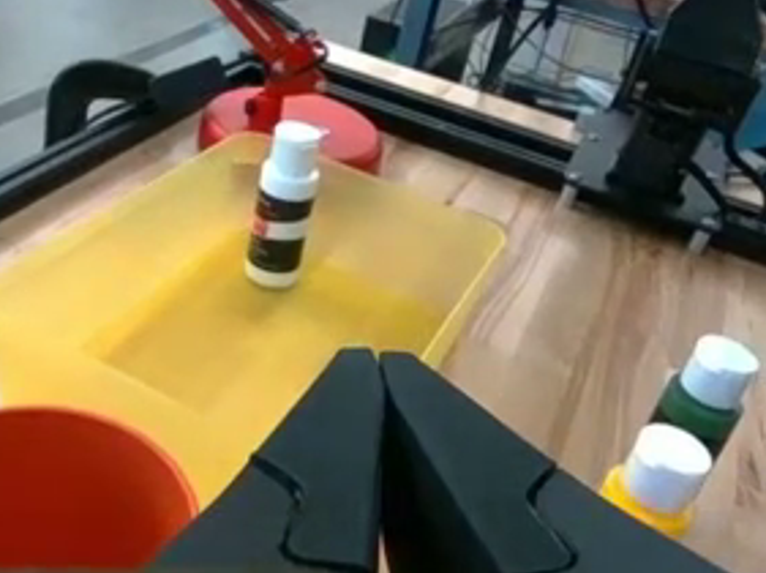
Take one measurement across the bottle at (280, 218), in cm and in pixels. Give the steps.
Actual span ≈ 10.2 cm
Edges: (267, 287), (300, 124)
Apparent span = √((300 - 267)² + (287 - 124)²) = 166 px
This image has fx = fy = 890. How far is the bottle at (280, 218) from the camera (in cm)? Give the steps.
Depth = focal length · actual span / apparent span = 890 · 10.2 / 166 = 54.7 cm
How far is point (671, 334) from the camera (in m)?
0.584
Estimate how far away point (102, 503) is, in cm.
26.6
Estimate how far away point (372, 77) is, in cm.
85.1
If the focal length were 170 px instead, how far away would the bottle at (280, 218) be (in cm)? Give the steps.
Depth = focal length · actual span / apparent span = 170 · 10.2 / 166 = 10.4 cm
